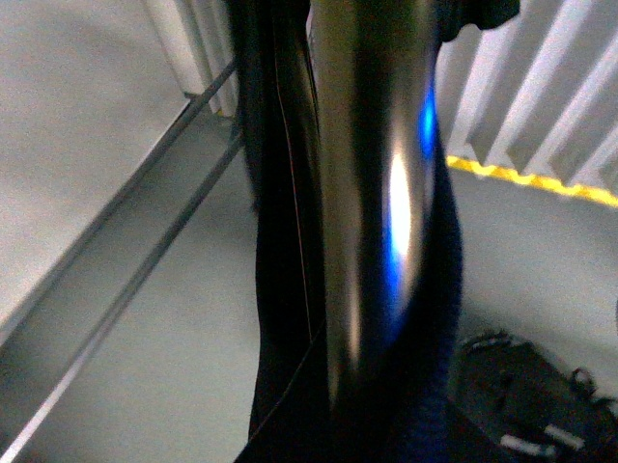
How far apart are the spot at x=323, y=330 and the spot at x=371, y=97 in real space, point to point?
A) 4.8 centimeters B) 7.4 centimeters
A) 4.8 centimeters
Need depth of the spot at x=323, y=330 from the camera.
A) 15.6 centimeters B) 54.5 centimeters C) 8.4 centimeters D) 29.2 centimeters
C) 8.4 centimeters
what is distance of the spot at x=306, y=357 to the camera
A) 7.4 centimeters B) 15.6 centimeters C) 3.5 centimeters
A) 7.4 centimeters
Could you estimate how far the spot at x=440, y=433 is from the camera?
A) 11.6 centimeters B) 5.9 centimeters
B) 5.9 centimeters
Give me the depth of the spot at x=398, y=380.
A) 4.1 centimeters B) 6.9 centimeters
B) 6.9 centimeters
Straight-line distance, the spot at x=440, y=433 to the spot at x=398, y=380?
1.2 centimeters.
What's the range from the camera to the spot at x=371, y=97?
A) 6.1 centimeters B) 2.9 centimeters
A) 6.1 centimeters
depth of the spot at x=379, y=71
A) 3.4 centimeters B) 6.0 centimeters
B) 6.0 centimeters
